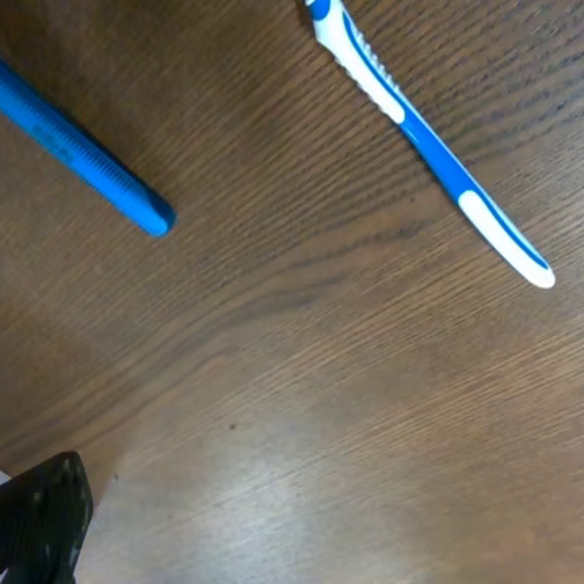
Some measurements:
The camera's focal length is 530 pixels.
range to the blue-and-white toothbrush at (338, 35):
153mm
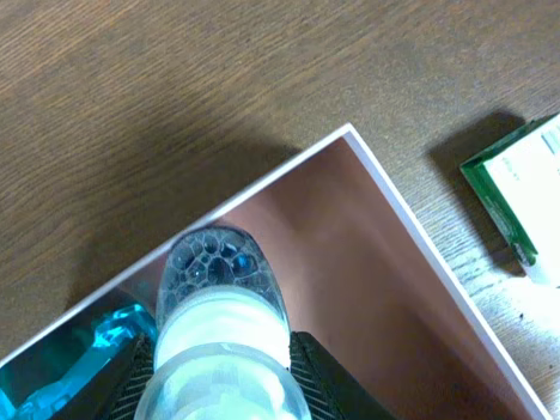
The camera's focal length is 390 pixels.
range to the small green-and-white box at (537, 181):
216mm
